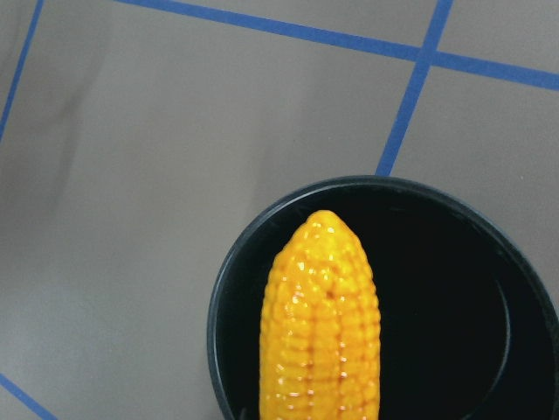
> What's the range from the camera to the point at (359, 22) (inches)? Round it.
12
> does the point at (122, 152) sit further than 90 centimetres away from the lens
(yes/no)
No
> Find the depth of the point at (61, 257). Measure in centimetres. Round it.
39
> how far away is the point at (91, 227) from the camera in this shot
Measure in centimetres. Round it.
38
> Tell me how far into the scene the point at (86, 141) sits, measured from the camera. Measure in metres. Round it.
0.39
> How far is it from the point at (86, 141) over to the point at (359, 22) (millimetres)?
271
